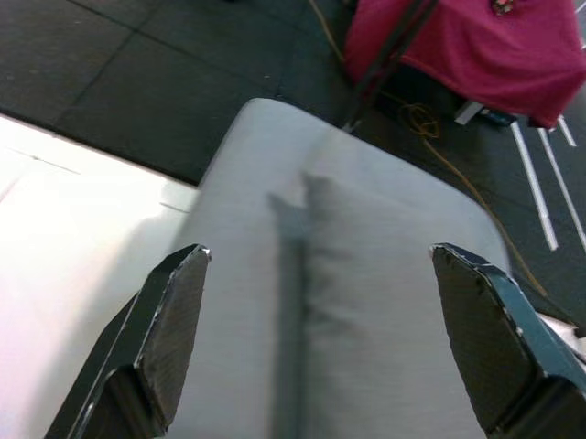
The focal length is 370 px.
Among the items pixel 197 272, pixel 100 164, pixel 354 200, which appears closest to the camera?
pixel 197 272

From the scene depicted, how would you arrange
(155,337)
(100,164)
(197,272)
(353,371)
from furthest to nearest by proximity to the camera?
(100,164), (353,371), (197,272), (155,337)

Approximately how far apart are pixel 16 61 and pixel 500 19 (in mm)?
1309

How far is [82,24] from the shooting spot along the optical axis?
1.018 metres

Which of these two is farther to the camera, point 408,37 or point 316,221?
point 408,37

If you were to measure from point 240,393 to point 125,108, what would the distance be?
81.3cm

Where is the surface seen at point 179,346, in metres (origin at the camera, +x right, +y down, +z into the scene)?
(-0.027, 0.029, 0.085)

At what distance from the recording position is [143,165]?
34.24 inches

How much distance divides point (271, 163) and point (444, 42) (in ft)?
2.755

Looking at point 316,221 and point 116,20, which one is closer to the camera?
point 316,221

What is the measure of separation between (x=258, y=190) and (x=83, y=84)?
0.684 metres

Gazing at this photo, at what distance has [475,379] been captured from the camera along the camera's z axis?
0.277 ft

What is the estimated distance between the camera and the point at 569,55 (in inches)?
42.09

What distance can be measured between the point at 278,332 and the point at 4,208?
63.3 cm

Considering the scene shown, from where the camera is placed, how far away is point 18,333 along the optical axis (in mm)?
611

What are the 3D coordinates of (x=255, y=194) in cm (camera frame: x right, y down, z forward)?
(-5.6, -3.2, 51.0)

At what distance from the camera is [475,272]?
0.291ft

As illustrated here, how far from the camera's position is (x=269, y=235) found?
0.479m

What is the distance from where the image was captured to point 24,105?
0.833 metres

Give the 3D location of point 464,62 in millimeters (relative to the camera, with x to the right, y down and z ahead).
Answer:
(502, -464, 1112)

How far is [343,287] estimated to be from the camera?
0.369 metres

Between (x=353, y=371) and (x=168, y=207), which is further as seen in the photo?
(x=168, y=207)

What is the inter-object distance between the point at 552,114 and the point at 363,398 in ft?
3.864
